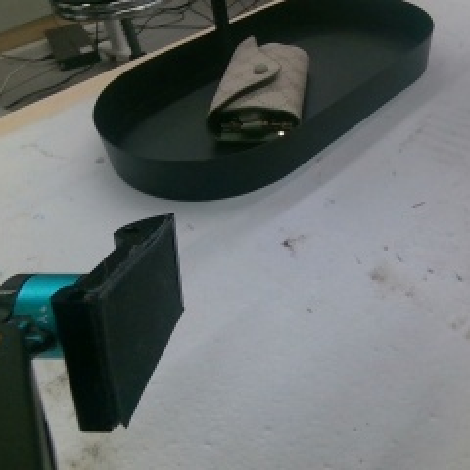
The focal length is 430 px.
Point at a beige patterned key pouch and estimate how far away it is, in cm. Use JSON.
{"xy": [259, 98], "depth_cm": 28.0}
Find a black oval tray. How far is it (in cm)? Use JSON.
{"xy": [363, 36], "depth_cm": 39.7}
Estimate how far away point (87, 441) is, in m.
0.160
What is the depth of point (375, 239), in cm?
22.5
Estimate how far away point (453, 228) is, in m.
0.227
